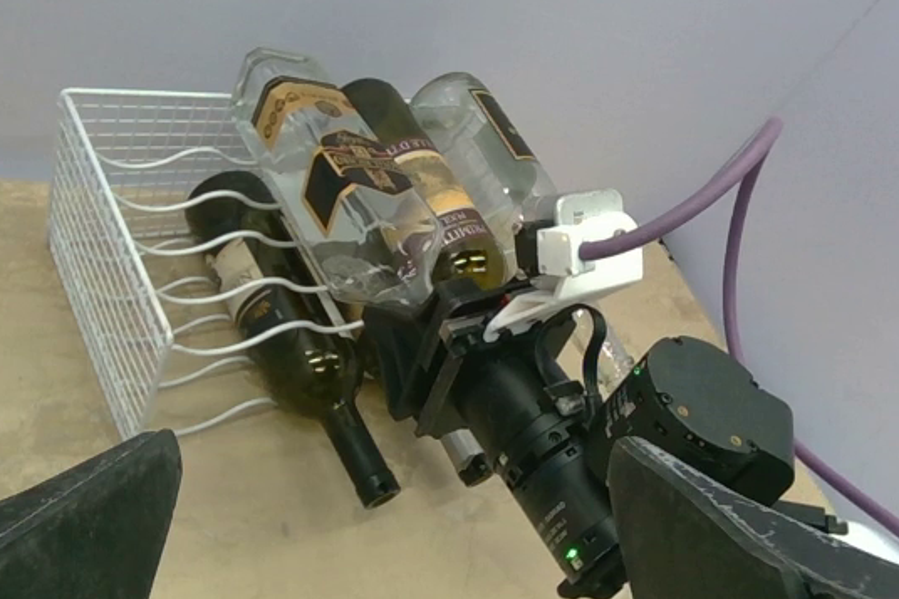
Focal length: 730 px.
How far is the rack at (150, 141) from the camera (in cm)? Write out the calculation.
True size ≈ 22.2 cm
Edges: (99, 89), (234, 370)
Apparent size = √((234 - 99)² + (370 - 89)²) = 312 px
Depth = focal length × true size / apparent size = 730 × 22.2 / 312 = 51.9 cm
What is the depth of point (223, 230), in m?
0.561
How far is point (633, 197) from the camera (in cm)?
95.9
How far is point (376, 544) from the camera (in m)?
0.535
